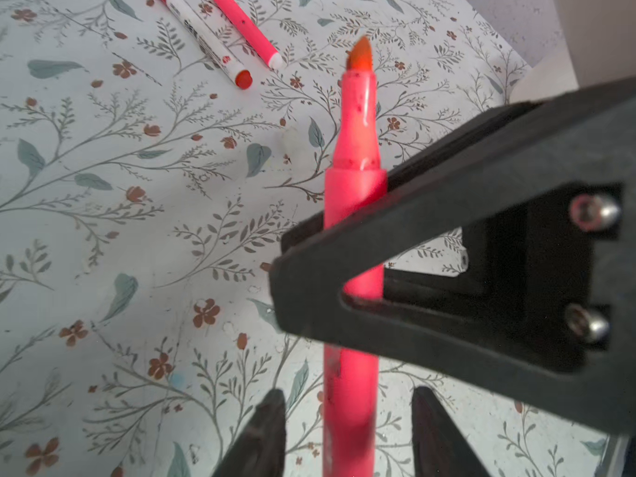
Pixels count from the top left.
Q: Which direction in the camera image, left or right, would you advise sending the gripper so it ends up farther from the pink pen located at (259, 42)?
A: Right
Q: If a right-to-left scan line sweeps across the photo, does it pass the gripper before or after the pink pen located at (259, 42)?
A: Before
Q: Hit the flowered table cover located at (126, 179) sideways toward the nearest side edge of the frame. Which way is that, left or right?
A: Left
